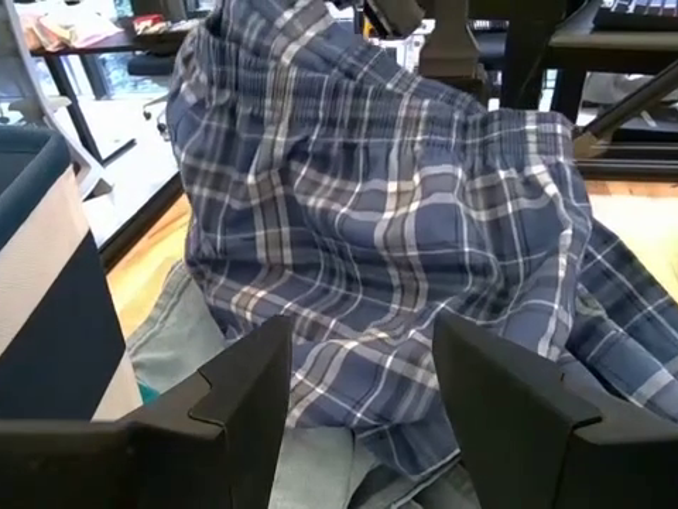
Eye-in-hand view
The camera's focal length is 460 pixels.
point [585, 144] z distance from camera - 61 cm
